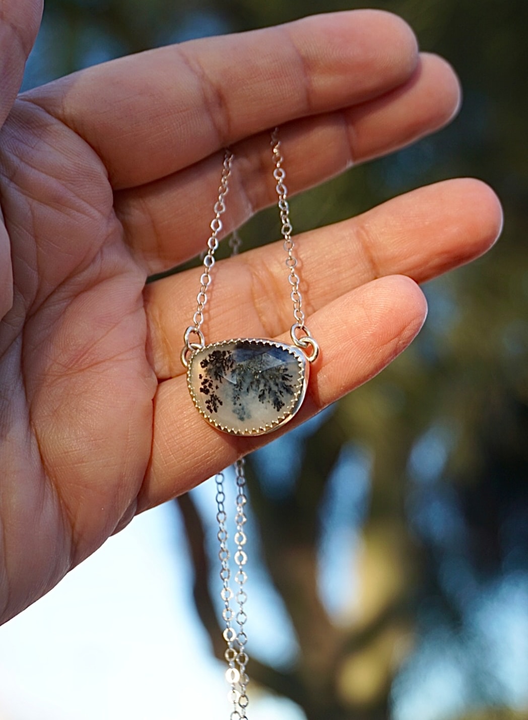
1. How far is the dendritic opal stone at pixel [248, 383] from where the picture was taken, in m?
0.193 metres
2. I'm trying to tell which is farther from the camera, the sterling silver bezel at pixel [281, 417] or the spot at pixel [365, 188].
The spot at pixel [365, 188]
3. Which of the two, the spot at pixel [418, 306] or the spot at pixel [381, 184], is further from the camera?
The spot at pixel [381, 184]
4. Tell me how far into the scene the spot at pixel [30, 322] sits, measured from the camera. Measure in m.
0.186 metres
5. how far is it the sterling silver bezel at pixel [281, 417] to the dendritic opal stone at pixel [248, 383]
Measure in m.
0.009 metres
